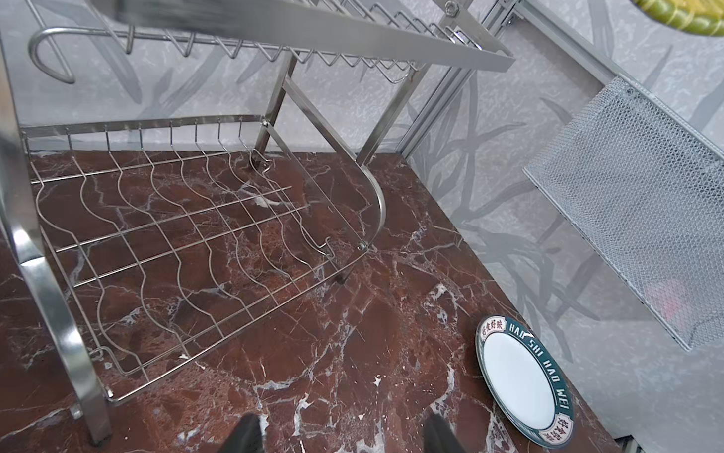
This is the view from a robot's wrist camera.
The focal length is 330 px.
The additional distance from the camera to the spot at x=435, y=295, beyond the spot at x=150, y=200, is 17.9 centimeters.
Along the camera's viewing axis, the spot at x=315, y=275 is 47.5 centimeters out.
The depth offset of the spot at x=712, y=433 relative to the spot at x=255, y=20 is 46.9 centimeters.
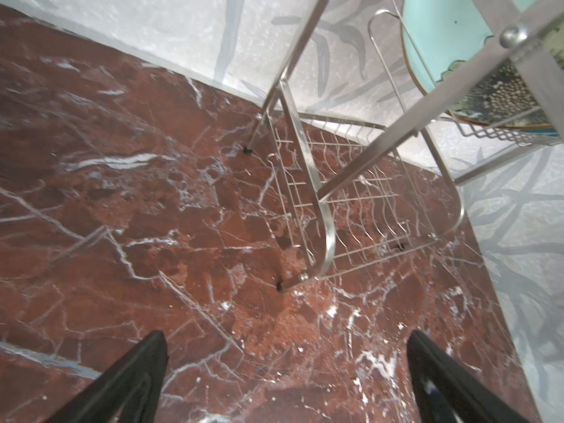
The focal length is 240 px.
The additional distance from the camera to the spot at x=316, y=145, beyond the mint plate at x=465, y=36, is 32.6 centimeters.
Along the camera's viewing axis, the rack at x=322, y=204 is 25.4 centimeters out.
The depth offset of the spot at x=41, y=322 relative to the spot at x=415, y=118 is 7.5 centimeters.
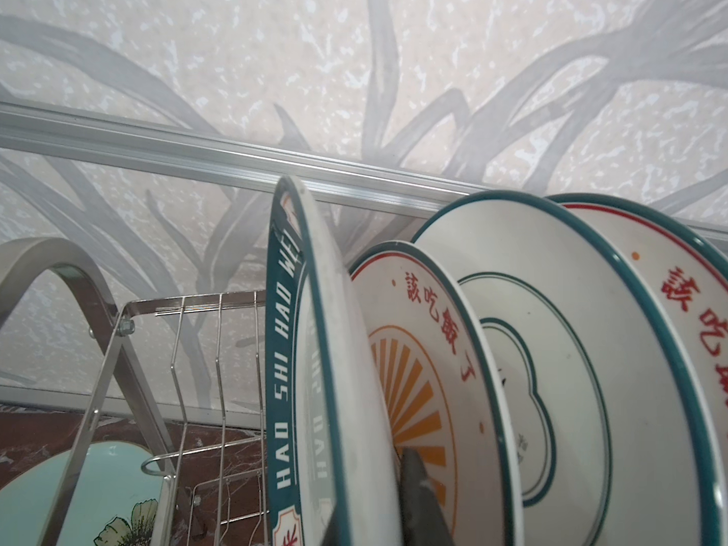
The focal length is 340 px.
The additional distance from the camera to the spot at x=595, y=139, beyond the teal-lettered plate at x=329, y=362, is 22.4 centimeters.
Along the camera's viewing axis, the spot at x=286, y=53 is 27.7 centimeters out.
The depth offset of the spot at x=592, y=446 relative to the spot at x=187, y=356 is -37.4 centimeters.
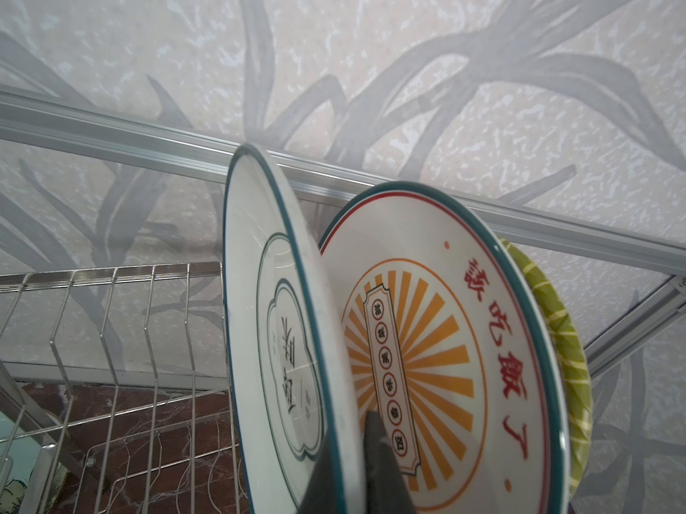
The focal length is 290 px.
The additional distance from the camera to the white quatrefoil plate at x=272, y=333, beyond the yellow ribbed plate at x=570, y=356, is 3.4 centimeters.
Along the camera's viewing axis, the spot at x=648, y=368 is 44.8 centimeters out.
